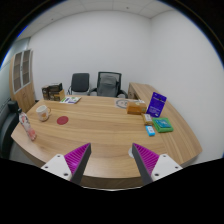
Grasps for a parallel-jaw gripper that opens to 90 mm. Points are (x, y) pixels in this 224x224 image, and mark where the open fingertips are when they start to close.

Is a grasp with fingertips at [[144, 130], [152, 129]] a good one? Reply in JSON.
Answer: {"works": true}

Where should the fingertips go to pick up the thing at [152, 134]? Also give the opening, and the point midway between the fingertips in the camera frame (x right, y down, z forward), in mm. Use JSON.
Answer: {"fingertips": [[145, 133], [156, 134]], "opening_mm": 78, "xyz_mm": [246, 141, 503]}

